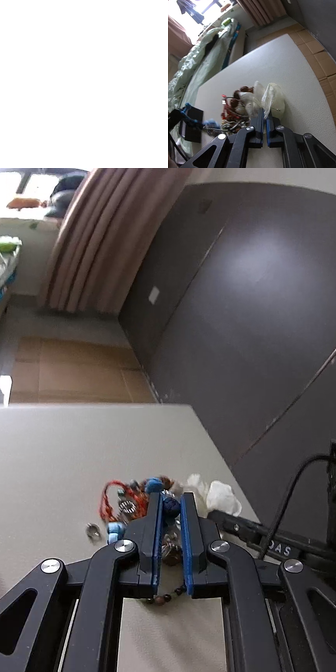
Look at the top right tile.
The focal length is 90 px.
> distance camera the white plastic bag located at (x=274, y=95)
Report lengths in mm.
Its depth is about 104mm.
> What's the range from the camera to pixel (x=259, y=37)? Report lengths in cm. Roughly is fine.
About 122cm from the camera.
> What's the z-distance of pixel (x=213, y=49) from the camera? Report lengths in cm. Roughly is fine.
It's 65cm away.
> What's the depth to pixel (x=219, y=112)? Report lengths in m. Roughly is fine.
0.21m.
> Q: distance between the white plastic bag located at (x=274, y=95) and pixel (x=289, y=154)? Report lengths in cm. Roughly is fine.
Approximately 7cm.
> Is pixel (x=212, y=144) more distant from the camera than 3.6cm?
Yep.
